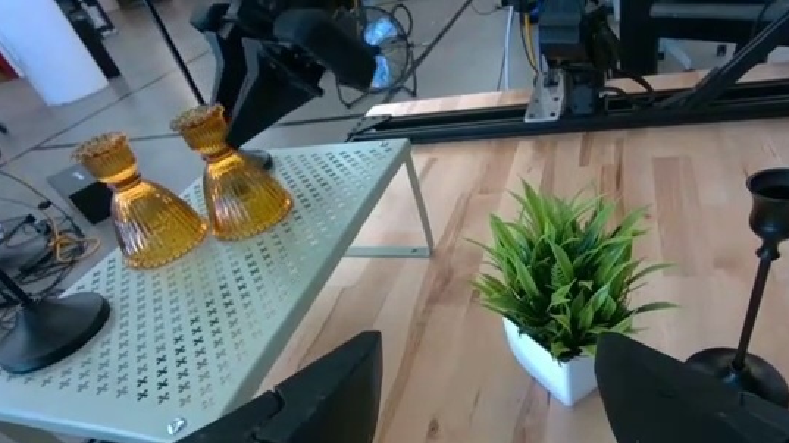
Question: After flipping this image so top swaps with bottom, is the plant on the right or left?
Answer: Right

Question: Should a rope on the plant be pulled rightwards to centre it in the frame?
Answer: No

